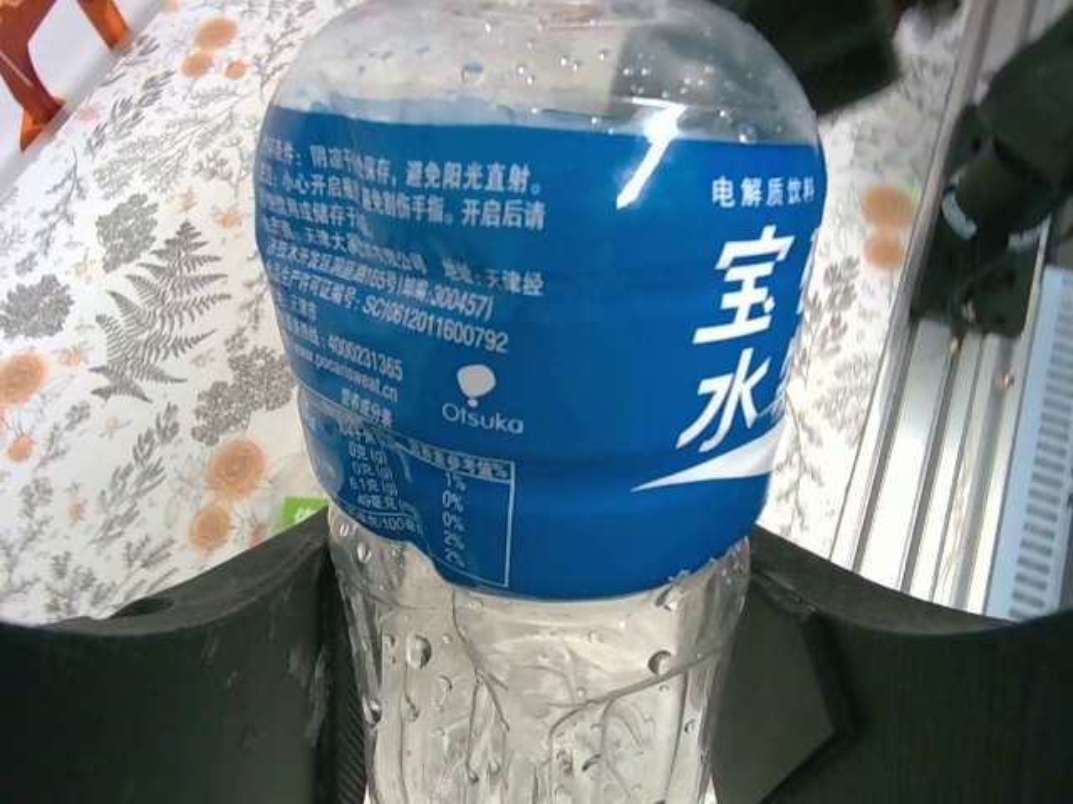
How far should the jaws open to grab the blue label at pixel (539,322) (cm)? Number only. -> 5.7
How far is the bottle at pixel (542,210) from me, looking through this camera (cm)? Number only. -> 5.8
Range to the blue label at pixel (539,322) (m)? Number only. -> 0.061
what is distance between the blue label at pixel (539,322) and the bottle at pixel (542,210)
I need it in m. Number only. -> 0.010
